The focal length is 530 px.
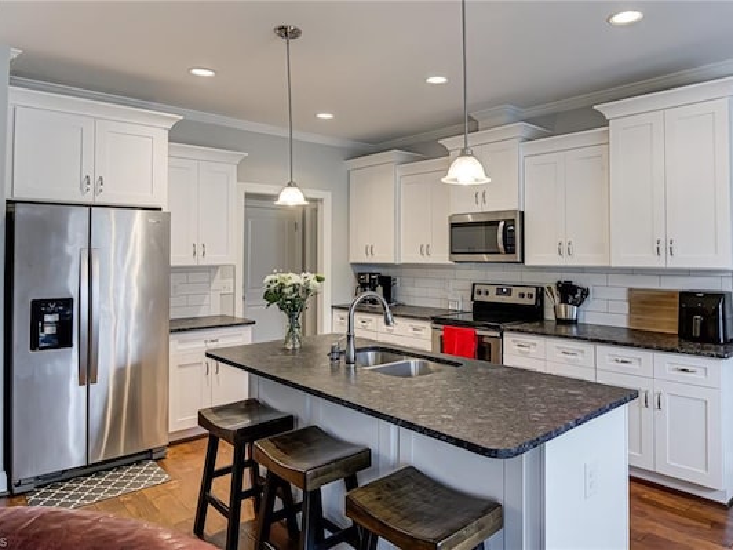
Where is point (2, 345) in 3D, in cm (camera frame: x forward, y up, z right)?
(328, -42, -216)

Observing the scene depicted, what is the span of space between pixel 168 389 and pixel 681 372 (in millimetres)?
3379

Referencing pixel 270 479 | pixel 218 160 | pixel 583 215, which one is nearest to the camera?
pixel 270 479

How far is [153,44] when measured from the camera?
10.4 feet

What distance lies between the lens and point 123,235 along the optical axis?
358 centimetres

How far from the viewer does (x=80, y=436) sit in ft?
11.4

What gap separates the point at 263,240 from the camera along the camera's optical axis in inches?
228

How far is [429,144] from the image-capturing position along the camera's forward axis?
17.7 feet

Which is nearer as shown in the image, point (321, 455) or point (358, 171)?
point (321, 455)

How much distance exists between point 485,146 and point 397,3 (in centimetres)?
200

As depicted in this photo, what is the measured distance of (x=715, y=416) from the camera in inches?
115

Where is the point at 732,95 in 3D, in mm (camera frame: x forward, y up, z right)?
(3037, 1051, 2146)

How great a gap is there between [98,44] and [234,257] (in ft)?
6.55

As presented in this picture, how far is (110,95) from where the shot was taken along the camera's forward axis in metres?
4.15

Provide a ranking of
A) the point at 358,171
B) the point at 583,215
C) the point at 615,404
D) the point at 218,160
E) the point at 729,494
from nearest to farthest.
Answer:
the point at 615,404
the point at 729,494
the point at 583,215
the point at 218,160
the point at 358,171

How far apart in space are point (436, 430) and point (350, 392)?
0.55 metres

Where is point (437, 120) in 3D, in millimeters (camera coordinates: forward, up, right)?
(4846, 1407, 650)

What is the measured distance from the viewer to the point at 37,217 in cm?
328

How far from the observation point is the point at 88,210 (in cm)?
345

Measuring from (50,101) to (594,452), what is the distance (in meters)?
3.64

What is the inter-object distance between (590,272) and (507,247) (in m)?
0.66

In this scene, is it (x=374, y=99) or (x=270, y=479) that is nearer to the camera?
(x=270, y=479)

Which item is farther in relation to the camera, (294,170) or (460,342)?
(294,170)
